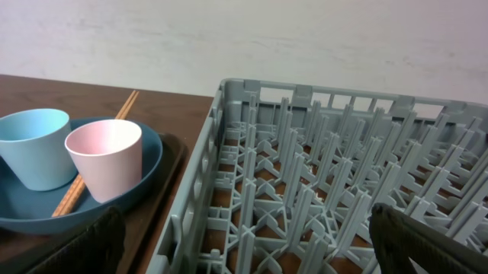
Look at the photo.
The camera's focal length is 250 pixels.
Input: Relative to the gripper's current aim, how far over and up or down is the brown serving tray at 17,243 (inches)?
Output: Left by 9.0 in and down by 5.2 in.
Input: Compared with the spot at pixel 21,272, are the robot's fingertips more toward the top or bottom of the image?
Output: Top.
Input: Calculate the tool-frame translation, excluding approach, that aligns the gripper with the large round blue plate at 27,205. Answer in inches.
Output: Left by 9.9 in and down by 4.8 in.
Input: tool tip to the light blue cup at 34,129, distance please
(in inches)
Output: Roughly 13.1 in.
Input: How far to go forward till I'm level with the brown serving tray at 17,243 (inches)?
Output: Roughly 4.3 in.
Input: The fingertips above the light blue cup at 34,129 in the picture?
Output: No.
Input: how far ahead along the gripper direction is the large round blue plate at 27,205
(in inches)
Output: Roughly 6.0 in.
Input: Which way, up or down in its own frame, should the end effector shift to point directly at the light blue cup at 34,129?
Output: Down.
